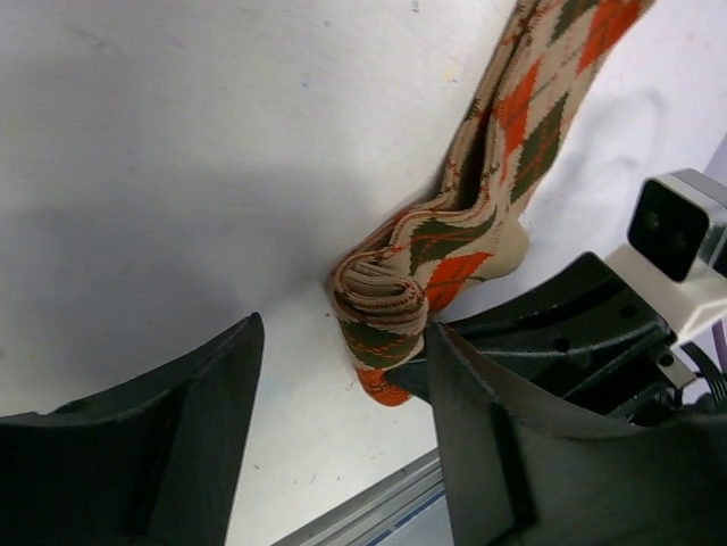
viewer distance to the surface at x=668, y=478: 3.7 cm.
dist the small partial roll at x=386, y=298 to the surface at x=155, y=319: 8.0 cm.
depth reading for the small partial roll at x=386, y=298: 16.9 cm.
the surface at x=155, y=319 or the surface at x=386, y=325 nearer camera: The surface at x=155, y=319.
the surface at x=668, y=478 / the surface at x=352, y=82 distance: 13.2 cm.
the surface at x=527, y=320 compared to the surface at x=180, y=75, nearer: The surface at x=180, y=75.
